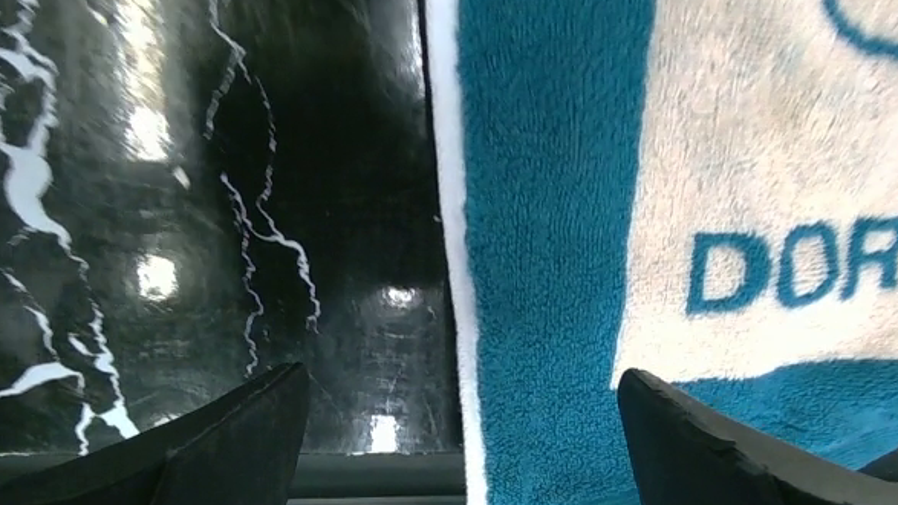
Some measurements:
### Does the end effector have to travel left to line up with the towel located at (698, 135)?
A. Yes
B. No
B. No

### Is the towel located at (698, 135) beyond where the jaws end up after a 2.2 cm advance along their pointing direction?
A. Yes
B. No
A. Yes

